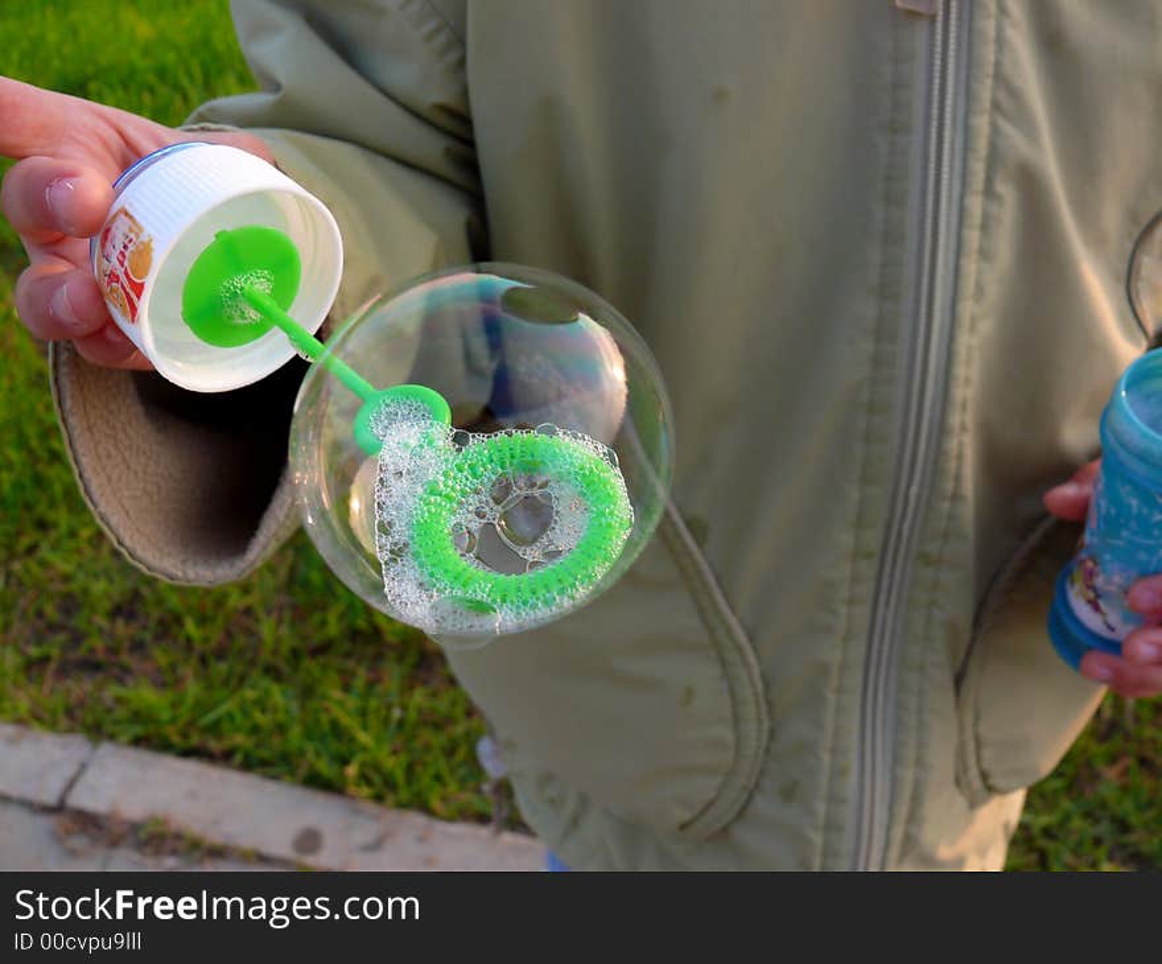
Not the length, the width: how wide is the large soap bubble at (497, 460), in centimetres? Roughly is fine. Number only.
5

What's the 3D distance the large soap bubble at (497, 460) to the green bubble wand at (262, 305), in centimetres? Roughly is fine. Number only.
3

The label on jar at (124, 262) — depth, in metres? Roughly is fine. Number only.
0.20

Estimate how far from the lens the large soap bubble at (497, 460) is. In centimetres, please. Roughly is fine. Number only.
21

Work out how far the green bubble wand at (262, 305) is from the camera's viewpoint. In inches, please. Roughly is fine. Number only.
8

